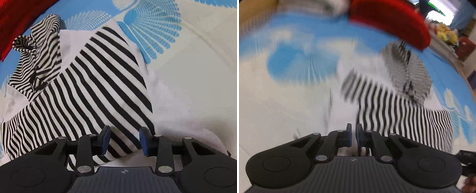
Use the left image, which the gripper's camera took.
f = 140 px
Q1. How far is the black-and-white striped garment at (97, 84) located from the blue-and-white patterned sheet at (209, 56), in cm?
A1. 18.0 cm

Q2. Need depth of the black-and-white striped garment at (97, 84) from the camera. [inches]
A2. 8.3 in

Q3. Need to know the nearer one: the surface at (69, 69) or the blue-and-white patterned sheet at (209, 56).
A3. The blue-and-white patterned sheet at (209, 56)

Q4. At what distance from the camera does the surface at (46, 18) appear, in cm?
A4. 35.1 cm

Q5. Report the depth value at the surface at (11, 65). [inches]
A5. 17.6 in

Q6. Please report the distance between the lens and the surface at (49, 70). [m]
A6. 0.300 m

